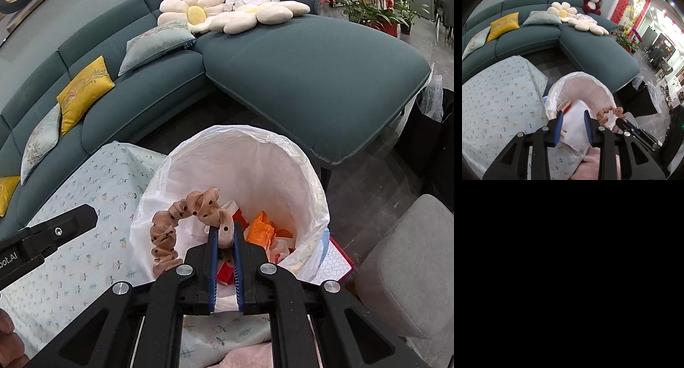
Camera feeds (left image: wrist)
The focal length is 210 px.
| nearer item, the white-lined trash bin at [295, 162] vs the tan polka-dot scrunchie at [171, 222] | The tan polka-dot scrunchie. |
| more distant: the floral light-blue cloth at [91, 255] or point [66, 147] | Point [66, 147]. |
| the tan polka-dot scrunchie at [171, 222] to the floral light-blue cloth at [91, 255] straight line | 11.2 inches. |
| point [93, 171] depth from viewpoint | 17.7 inches. |
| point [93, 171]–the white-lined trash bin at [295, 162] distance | 18.6 inches. |
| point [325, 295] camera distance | 2.4 inches. |
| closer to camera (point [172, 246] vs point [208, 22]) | Point [172, 246]. |
